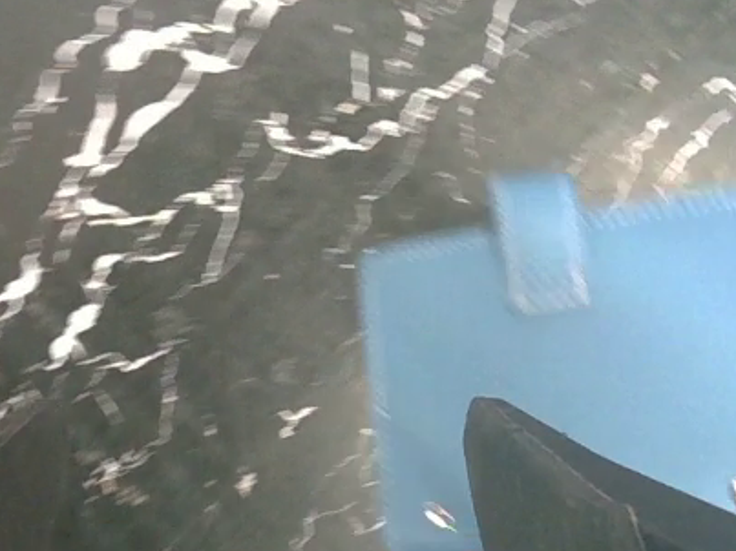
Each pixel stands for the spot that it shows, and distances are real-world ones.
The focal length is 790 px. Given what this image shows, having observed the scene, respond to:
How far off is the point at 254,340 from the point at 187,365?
0.031 m

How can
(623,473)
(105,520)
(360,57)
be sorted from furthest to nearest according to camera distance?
(105,520) → (360,57) → (623,473)

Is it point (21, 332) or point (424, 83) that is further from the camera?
point (21, 332)

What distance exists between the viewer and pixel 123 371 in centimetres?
31.6

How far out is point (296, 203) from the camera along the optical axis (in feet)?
0.969

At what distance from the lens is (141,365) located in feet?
1.027

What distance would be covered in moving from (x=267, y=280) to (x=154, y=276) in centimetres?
4.9

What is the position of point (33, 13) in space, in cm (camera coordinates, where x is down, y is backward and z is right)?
(-11.1, -32.6, -14.2)

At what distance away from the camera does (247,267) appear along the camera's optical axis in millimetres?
300

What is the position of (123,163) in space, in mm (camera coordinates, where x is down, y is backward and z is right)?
(-46, -315, -100)

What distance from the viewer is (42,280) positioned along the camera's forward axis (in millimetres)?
326

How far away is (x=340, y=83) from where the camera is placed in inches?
11.45

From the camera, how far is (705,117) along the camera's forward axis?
260mm

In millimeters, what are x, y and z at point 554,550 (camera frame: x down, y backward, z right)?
(35, -102, 23)

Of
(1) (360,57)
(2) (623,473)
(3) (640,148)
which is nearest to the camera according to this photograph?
(2) (623,473)

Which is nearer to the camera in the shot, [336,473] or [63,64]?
[336,473]

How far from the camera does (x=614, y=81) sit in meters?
0.267

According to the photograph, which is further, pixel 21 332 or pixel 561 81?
pixel 21 332

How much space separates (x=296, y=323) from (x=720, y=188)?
14.7 centimetres

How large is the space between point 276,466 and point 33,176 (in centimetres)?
16.1

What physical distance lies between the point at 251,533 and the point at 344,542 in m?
0.038

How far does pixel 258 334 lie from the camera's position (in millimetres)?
300

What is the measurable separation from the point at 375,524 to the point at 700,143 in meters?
0.168
